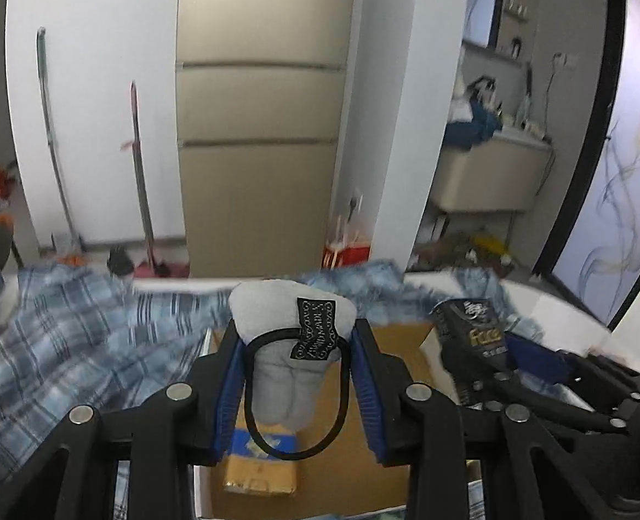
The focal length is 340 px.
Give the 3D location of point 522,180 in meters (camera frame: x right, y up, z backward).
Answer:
(1.061, 0.397, -1.491)

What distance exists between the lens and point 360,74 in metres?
1.36

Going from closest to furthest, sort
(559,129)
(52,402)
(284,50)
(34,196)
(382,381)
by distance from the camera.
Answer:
(382,381)
(52,402)
(284,50)
(34,196)
(559,129)

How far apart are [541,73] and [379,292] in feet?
6.76

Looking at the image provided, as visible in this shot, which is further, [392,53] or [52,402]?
[392,53]

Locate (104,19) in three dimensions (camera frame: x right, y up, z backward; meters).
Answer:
(-0.876, 0.987, -0.907)

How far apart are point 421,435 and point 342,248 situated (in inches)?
53.87

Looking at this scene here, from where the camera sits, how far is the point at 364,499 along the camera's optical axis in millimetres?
223

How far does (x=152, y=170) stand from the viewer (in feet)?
4.54

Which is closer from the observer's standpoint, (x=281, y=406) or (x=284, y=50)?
(x=281, y=406)

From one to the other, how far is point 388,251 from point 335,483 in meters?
1.36

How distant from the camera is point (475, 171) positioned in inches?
53.87

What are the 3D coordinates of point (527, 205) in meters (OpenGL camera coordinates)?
(1.187, 0.289, -1.641)

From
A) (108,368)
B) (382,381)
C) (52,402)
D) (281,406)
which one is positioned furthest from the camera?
(108,368)

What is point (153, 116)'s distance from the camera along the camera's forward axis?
124.1 cm

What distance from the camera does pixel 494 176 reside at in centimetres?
141.8

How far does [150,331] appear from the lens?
32.8 cm

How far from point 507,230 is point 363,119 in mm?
1373

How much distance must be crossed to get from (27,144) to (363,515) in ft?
5.93

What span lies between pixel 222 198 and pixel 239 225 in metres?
0.12

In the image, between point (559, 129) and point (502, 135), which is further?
point (559, 129)

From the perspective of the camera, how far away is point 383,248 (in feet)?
5.00

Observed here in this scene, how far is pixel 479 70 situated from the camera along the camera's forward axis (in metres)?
1.53
